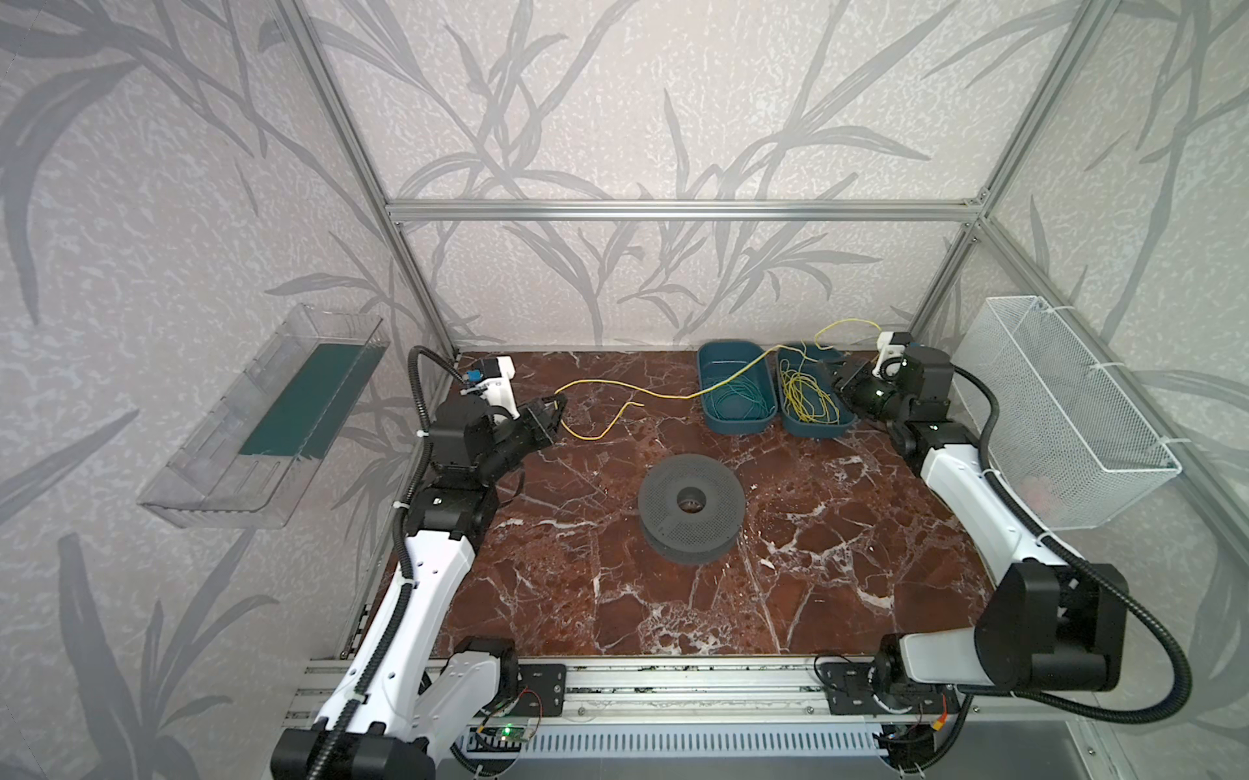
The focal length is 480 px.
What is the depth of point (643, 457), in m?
1.034
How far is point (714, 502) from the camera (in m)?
0.897
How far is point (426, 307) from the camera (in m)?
1.126
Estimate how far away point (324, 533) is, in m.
0.820
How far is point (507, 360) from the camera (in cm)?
67.3
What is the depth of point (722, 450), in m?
1.046
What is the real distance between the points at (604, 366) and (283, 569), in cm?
73.0
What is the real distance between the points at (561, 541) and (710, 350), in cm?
55.4
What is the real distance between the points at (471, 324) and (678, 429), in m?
0.596
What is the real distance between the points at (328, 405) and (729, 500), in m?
0.658
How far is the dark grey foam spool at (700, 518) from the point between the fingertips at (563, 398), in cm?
34.1
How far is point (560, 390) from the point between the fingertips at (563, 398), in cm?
1.3
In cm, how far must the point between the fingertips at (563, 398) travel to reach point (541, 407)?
9.2
